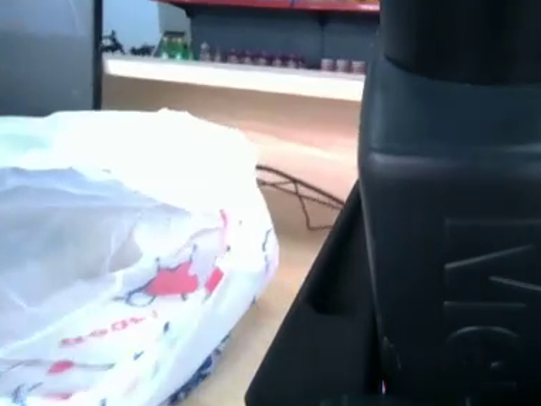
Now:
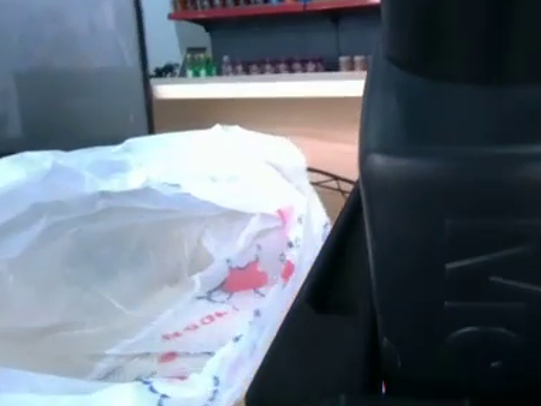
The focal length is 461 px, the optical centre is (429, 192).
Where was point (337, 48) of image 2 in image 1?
[321, 49]
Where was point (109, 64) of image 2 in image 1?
[57, 31]
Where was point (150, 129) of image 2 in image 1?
[96, 106]
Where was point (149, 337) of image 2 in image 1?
[45, 340]
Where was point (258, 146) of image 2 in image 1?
[205, 137]
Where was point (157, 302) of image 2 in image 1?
[67, 298]
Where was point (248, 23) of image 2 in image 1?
[232, 13]
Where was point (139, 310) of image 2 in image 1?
[42, 307]
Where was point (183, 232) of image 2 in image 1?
[111, 223]
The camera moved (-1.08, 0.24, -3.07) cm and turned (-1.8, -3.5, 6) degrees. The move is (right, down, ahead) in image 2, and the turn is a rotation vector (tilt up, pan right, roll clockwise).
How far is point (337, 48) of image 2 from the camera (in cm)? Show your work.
Same point in image 1: (321, 49)
Lens distortion: small
With the camera's turn undone = (321, 49) rotated by (1.8, 3.5, -6) degrees = (334, 46)
Shift in x = 334 - 337 = -3 px, too small to triangulate
Depth by eye ≈ 220.3 cm
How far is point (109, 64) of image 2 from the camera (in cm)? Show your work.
Same point in image 1: (57, 31)
Lens distortion: small
With the camera's turn undone = (57, 31) rotated by (1.8, 3.5, -6) degrees = (83, 60)
Shift in x = 83 - 109 = -26 px
Pixels from centre = 83 - 429 = -346 px
Depth = (focal length * move right - pixels from centre * move ahead) / shift = (461 * (-1.08) - (-346) * (-3.07)) / (-26) = (-497.88 - 1062.22) / (-26) = -1560.1 / (-26) = 60.0 cm
